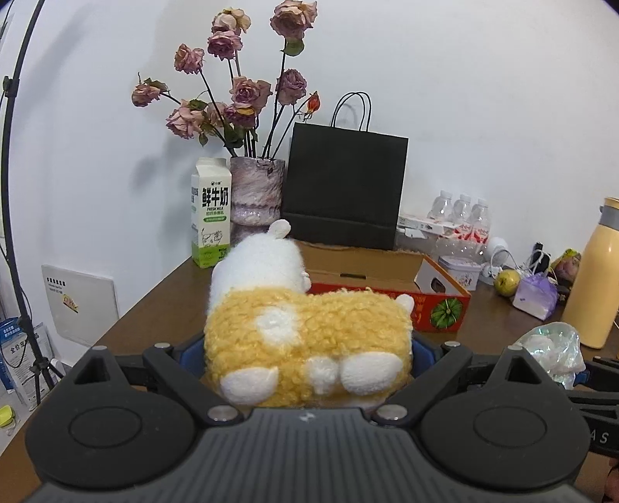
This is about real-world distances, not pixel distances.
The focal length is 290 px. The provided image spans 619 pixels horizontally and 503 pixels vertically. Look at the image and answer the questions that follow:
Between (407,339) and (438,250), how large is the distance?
66.3 centimetres

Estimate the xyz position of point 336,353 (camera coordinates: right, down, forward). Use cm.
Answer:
(1.0, 3.7, 10.0)

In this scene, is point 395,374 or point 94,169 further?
point 94,169

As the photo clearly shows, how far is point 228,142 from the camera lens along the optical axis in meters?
0.567

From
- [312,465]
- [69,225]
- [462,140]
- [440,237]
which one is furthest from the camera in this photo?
[69,225]

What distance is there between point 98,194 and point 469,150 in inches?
43.27

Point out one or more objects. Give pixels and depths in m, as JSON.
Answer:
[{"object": "brown table", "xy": [155, 305], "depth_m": 0.417}, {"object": "yellow-and-white plush toy", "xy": [308, 340], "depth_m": 0.103}]

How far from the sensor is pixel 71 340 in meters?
0.870

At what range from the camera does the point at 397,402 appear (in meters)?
0.063

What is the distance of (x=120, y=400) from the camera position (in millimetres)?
53

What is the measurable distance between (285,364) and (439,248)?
0.693 m

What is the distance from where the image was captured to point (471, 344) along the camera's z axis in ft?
1.302

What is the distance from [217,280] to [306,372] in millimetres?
72

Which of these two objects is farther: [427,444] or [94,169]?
[94,169]

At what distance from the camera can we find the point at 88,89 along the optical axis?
0.613 metres

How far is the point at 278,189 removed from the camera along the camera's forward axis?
2.025 ft

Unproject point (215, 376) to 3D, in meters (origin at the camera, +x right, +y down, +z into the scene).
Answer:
(-0.036, 0.047, 0.098)

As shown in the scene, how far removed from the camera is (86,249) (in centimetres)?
76.2
